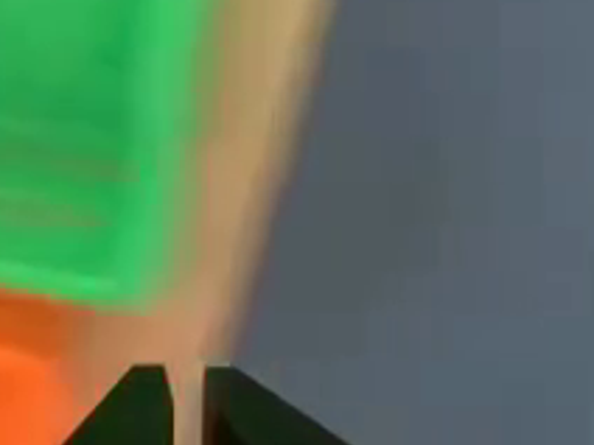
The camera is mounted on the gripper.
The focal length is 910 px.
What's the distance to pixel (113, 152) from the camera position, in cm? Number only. 24.8
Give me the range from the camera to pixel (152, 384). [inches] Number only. 3.9
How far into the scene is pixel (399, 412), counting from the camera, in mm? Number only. 307
